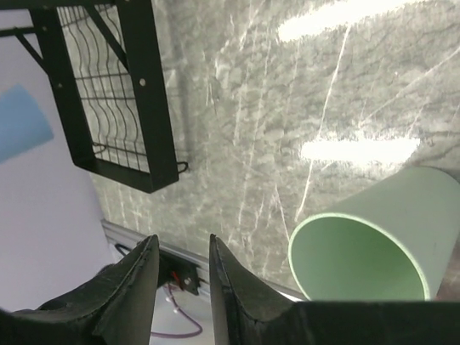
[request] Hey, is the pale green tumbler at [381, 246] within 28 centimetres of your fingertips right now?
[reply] yes
